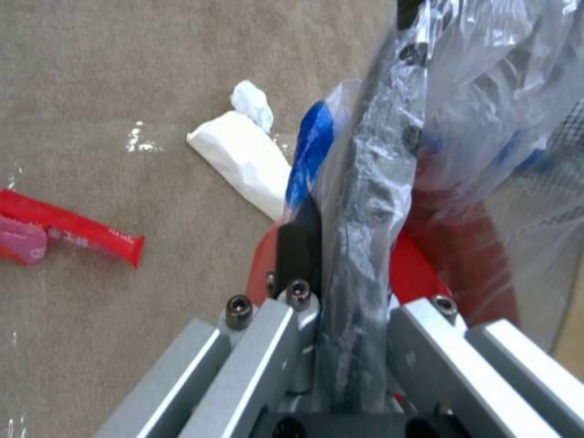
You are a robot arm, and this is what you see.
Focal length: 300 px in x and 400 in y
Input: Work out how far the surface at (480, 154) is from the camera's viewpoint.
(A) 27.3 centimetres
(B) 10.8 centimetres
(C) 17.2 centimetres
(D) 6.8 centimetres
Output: C
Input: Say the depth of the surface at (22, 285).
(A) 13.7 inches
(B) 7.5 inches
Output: A
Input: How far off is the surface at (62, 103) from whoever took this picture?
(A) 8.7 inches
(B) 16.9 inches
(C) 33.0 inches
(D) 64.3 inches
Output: B
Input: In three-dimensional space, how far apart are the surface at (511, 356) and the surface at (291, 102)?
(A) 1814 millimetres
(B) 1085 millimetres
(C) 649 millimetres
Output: C
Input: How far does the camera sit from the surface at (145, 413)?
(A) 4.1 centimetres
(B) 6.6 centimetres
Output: B
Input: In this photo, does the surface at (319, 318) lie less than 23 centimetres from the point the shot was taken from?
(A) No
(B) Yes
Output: B
